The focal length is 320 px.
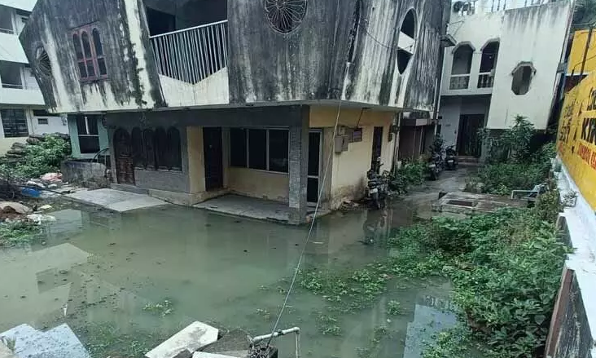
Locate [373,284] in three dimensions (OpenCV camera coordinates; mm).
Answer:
(1051, 1509, 4840)

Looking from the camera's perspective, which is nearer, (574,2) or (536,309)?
(536,309)

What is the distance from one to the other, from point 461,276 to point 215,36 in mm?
5905

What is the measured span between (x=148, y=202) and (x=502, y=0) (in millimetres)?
15943

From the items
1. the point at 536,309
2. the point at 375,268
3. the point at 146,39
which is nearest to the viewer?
the point at 536,309

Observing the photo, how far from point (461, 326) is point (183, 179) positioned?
7.26 meters

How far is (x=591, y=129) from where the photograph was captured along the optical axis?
5126 mm

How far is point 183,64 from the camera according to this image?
260 inches

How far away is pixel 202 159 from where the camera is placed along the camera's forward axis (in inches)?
352

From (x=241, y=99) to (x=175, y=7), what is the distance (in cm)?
498

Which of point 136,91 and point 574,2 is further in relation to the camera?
point 574,2

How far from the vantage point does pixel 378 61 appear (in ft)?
21.5

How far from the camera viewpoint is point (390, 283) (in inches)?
194

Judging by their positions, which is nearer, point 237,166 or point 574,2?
point 237,166

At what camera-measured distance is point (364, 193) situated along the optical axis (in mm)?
9686

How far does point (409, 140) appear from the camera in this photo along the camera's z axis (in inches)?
550

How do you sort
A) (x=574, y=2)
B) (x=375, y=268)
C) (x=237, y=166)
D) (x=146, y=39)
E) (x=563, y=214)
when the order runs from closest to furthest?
(x=563, y=214), (x=375, y=268), (x=146, y=39), (x=237, y=166), (x=574, y=2)

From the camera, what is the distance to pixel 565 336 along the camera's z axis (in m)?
2.57

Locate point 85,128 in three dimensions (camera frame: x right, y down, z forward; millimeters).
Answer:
(-8655, -2055, 12058)

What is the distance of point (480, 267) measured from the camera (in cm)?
485

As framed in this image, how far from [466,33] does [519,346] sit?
14.8 meters

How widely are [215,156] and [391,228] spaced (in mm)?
5271

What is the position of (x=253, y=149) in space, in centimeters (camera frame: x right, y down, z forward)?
(-133, -86, 910)
